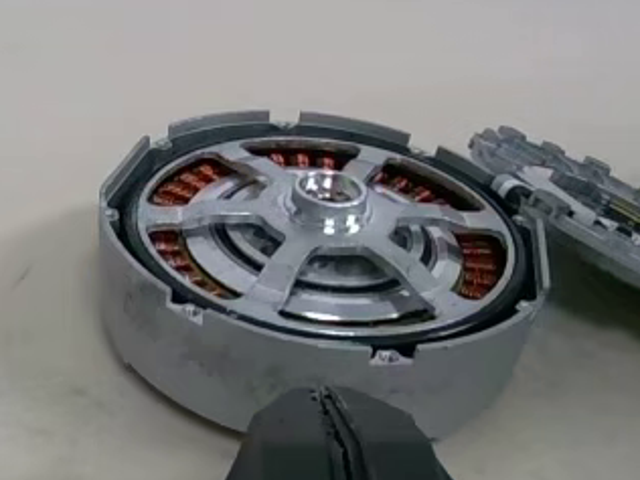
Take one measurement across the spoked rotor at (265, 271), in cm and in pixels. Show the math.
Actual size ~ 9.3 cm
Edge pixels: (100, 266), (549, 280)
Size in the image = sqrt((549 - 100)**2 + (280 - 266)**2) = 449 px
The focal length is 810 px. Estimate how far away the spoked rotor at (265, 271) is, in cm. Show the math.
Distance = focal length * actual size / size in the image = 810 * 9.3 / 449 = 16.8 cm
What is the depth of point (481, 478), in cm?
15.1
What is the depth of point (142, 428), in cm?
14.7
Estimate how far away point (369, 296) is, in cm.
15.2
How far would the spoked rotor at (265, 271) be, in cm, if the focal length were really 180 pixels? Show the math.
Distance = focal length * actual size / size in the image = 180 * 9.3 / 449 = 3.7 cm
